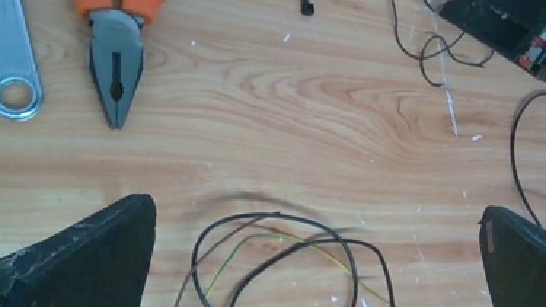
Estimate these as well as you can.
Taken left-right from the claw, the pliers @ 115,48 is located 118 millimeters left.
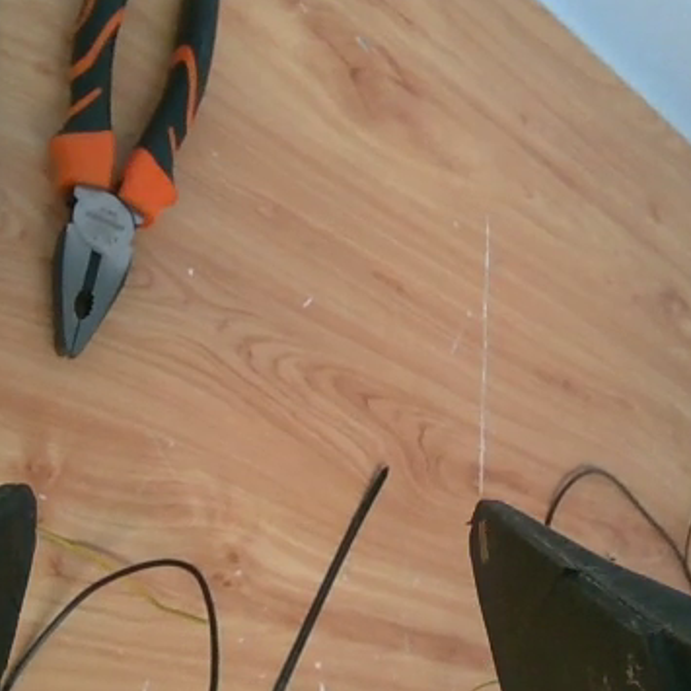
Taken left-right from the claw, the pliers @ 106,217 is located 62 millimeters left.
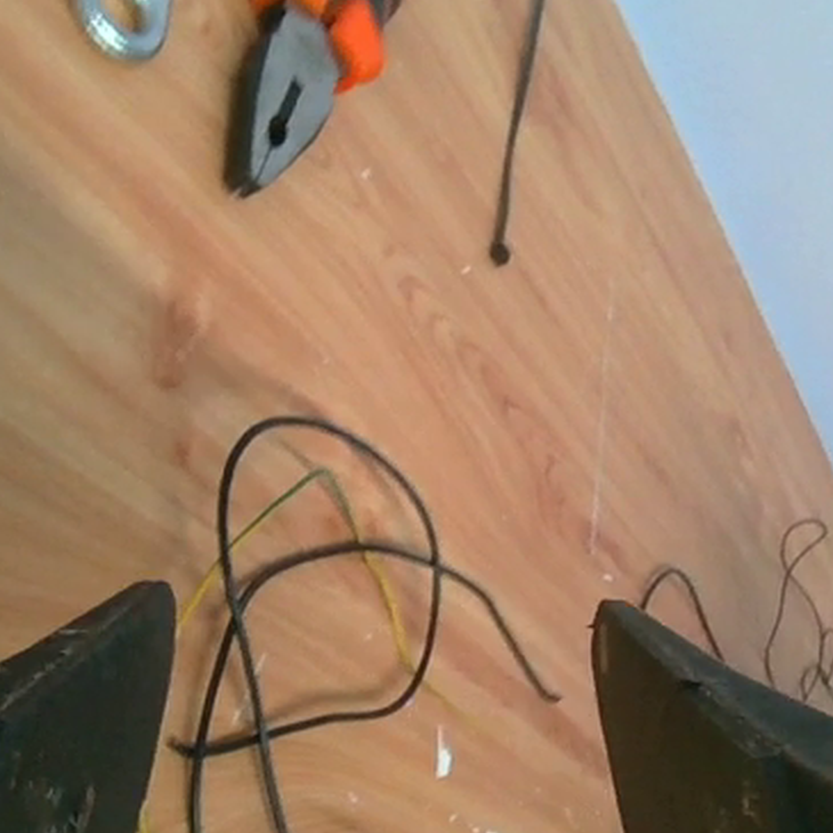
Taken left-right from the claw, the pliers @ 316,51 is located 25 millimeters left.
